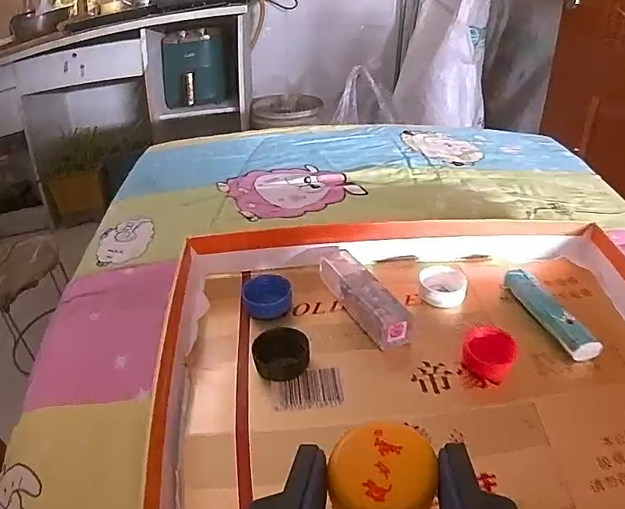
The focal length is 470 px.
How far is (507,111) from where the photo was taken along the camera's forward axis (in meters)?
1.469

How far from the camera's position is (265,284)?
11.45 inches

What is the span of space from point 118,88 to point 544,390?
1.898 m

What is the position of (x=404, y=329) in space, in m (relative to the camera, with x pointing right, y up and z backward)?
(0.049, -0.040, -0.249)

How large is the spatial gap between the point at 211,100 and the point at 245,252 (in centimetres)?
146.3

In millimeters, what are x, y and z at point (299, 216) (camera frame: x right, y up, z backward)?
(-11, 31, -390)

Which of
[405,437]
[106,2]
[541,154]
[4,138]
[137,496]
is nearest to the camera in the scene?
[405,437]

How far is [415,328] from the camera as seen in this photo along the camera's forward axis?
26.6 cm

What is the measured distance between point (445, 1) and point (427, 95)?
344 mm

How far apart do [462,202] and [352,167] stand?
11.9 centimetres

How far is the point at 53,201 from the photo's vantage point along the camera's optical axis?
167.4 centimetres

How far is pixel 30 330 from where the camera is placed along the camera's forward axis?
1244mm

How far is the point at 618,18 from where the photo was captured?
67.3 centimetres

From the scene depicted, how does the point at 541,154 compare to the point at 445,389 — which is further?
the point at 541,154

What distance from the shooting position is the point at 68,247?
63.54 inches

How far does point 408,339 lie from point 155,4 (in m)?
1.521

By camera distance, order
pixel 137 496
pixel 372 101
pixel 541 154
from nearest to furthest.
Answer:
pixel 137 496
pixel 541 154
pixel 372 101

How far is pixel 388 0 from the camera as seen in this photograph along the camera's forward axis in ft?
5.944

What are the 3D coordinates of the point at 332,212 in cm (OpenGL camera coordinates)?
(1.6, 3.5, -39.3)

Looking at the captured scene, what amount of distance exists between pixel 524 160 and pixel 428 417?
0.396m

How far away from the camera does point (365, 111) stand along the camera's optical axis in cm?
125.1

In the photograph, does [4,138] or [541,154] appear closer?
[541,154]
